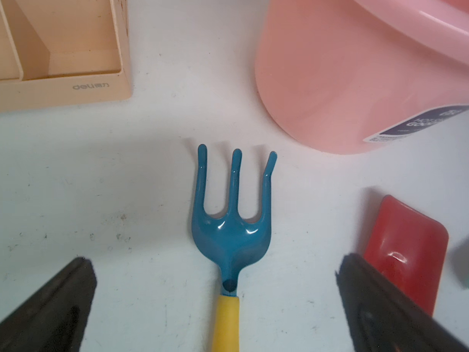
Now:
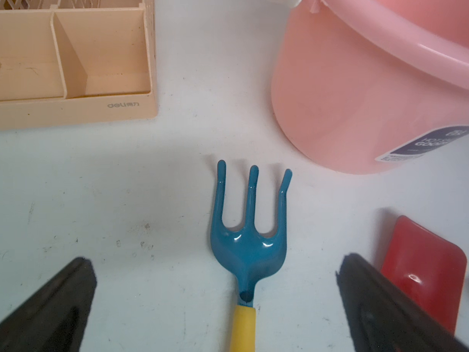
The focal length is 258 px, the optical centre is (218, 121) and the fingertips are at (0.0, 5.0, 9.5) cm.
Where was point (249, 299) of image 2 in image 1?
[232, 288]
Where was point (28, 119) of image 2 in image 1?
out of view
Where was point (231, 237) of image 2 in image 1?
[213, 225]
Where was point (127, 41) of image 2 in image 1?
[92, 12]
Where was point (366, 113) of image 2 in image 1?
[357, 92]
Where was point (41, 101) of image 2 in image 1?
out of view
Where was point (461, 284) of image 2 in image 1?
[443, 260]
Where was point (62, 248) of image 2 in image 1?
[29, 245]
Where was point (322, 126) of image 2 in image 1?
[309, 106]
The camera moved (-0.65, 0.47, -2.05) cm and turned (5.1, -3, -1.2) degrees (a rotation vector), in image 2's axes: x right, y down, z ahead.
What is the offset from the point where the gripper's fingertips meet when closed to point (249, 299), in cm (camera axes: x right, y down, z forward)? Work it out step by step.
Same point in image 1: (232, 288)
Lens distortion: small
Corrected for the turn = (232, 288) rotated by (-5.1, 3, 1.2) degrees = (243, 324)
Shift in y = 324 - 299 = 25 px
Pixels from centre = 324 - 121 = 203 px
Depth = (focal length * move down - pixels from centre * move ahead) / shift = (258 * 0.47 - 203 * (-2.05)) / 25 = (121.26 - (-416.15)) / 25 = 537.41 / 25 = 21.5 cm
Right of the camera ≈ 2.6 cm
Down from the camera ≈ 13.9 cm
Offset = (right, down, depth) - fingertips = (2.6, 13.9, 21.5) - (0.0, 5.0, 9.5) = (2.6, 8.9, 12.0) cm
Between the fingers? no
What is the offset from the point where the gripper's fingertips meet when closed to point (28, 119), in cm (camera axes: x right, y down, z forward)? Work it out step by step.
Same point in image 1: out of view, so can't triangulate
Estimated depth ≈ 26.1 cm
Right of the camera = (x - centre x) * depth / focal length = (28 - 218) * 26.1 / 258 = -19.2 cm
Down from the camera = (y - centre y) * depth / focal length = (119 - 121) * 26.1 / 258 = -0.2 cm
Offset = (right, down, depth) - fingertips = (-19.2, -0.2, 26.1) - (0.0, 5.0, 9.5) = (-19.2, -5.2, 16.6) cm
Between the fingers? no
